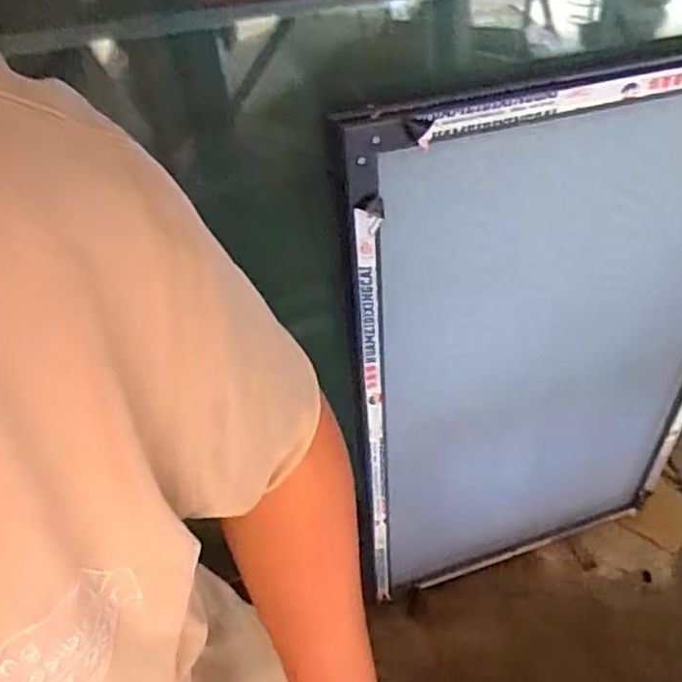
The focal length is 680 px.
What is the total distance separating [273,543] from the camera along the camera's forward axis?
45.4cm

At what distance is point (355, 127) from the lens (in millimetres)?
759

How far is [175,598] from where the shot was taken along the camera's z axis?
311 millimetres

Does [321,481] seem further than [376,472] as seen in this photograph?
No

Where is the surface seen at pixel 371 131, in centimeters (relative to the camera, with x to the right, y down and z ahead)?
(3.6, -23.1, 77.1)

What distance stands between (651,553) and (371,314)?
108.6 centimetres

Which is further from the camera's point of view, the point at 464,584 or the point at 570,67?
the point at 464,584

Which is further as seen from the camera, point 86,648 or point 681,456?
point 681,456

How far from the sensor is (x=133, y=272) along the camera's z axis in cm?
23.2

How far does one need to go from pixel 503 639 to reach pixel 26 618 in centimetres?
146.9

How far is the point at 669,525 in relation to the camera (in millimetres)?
1583

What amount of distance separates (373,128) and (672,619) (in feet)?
4.270

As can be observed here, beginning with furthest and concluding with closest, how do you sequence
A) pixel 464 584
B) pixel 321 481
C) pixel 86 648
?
pixel 464 584 → pixel 321 481 → pixel 86 648

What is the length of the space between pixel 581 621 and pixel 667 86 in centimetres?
115.8

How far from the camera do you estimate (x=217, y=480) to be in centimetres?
30.4

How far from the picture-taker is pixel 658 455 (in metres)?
1.450

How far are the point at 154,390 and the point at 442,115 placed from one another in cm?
61.0

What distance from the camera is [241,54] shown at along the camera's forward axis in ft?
8.382

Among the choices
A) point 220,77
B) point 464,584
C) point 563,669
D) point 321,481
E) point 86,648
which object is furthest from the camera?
point 220,77

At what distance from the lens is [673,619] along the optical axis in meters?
1.437

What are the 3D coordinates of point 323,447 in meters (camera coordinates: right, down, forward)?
(-0.011, 0.071, 0.447)

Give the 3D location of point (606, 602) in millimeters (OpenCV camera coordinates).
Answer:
(615, 607, 1491)

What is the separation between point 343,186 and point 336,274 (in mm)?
153
